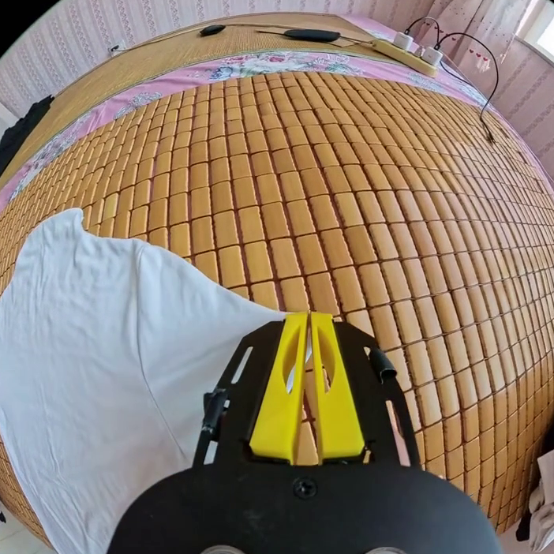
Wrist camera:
Operator: Tell me which of pixel (387, 233) and pixel (276, 489) sits nearer to the lens.
Robot: pixel (276, 489)
Operator: Tell me which of pixel (301, 178) and pixel (376, 409) sits nearer to the lens.
Robot: pixel (376, 409)
Operator: I need to know: is pixel (244, 210) over 10 inches from the camera? Answer yes or no.
Robot: No
